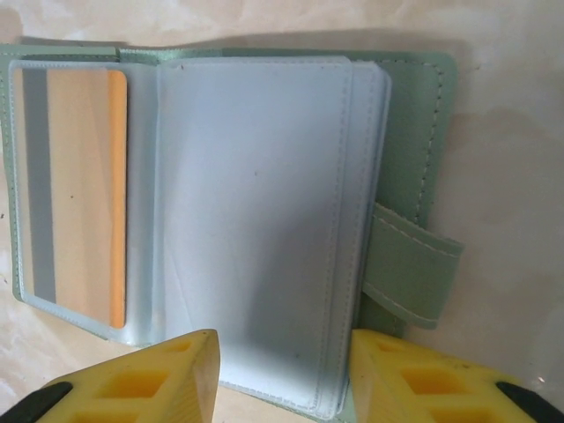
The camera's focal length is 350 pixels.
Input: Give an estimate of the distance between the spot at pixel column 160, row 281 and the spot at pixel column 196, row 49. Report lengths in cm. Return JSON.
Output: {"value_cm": 7.6}
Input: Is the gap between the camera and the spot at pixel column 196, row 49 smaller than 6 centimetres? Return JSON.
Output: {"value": false}
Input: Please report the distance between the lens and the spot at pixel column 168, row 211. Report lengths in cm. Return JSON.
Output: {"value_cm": 10.9}
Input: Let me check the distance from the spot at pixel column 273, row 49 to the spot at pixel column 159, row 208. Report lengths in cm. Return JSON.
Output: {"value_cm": 6.0}
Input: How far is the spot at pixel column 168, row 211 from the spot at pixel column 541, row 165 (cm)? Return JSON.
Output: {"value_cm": 9.9}
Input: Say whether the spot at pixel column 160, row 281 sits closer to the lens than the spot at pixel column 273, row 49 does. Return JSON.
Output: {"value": false}
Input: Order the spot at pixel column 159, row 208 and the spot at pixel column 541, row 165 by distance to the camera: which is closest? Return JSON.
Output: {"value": "spot at pixel column 541, row 165"}
